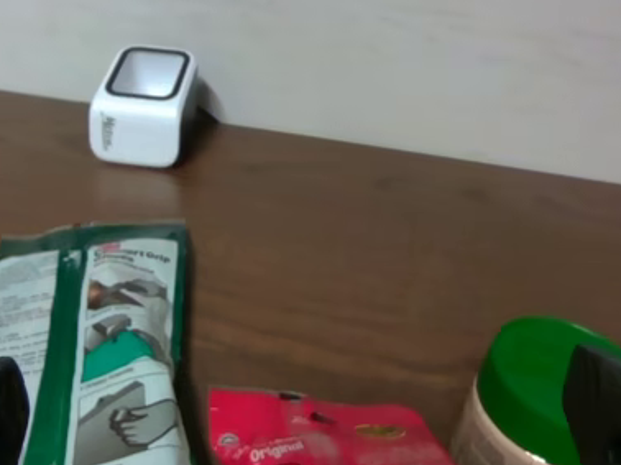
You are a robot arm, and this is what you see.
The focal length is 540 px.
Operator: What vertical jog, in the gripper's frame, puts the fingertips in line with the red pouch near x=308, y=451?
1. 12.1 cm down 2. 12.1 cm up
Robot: 1
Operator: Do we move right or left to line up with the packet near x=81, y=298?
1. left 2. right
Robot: 1
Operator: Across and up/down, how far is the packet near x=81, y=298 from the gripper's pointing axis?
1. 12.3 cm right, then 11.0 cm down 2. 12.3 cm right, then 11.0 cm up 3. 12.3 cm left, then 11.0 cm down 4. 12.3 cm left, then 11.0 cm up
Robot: 3
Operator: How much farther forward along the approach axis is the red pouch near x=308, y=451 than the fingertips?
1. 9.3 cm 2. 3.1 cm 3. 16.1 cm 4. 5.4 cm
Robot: 1
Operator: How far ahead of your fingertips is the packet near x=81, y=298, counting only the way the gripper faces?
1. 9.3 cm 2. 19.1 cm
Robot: 2
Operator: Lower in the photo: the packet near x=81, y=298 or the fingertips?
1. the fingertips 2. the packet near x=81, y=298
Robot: 1
